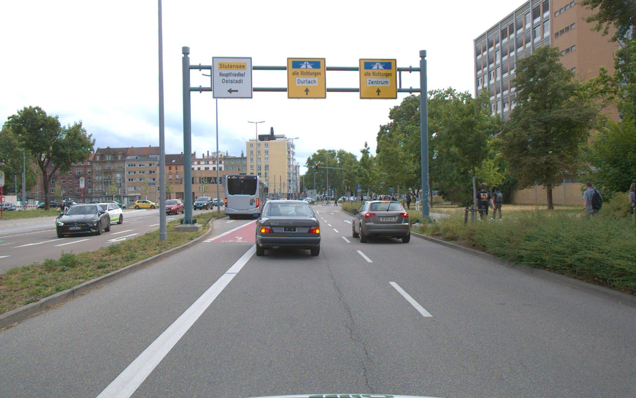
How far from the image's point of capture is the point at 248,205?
39552mm

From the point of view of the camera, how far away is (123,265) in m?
11.1

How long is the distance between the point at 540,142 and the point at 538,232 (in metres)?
27.8

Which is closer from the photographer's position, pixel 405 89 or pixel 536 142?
pixel 405 89

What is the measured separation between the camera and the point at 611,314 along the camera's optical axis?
22.6 feet

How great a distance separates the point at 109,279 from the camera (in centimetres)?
942

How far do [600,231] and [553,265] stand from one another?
1.71m

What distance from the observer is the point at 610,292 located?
26.9 ft

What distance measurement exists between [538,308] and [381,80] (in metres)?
18.1

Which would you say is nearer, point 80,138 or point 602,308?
point 602,308

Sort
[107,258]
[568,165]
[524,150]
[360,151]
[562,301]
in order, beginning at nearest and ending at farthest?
[562,301] → [107,258] → [568,165] → [524,150] → [360,151]

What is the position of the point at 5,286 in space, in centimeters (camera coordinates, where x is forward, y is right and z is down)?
(890, -529, 143)

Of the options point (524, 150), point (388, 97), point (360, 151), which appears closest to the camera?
point (388, 97)

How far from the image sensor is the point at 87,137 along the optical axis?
6088 cm

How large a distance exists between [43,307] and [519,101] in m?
39.0

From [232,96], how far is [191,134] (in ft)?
7.95

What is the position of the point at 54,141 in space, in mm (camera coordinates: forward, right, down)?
(59330, -29846, -5779)

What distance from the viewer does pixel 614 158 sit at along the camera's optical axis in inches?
982

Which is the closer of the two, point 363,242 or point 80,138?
point 363,242

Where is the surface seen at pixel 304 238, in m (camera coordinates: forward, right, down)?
(13.10, -0.46, 0.99)

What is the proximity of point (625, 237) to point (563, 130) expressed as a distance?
32.6 meters

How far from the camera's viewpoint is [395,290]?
883cm

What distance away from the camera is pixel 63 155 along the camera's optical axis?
59.5 metres
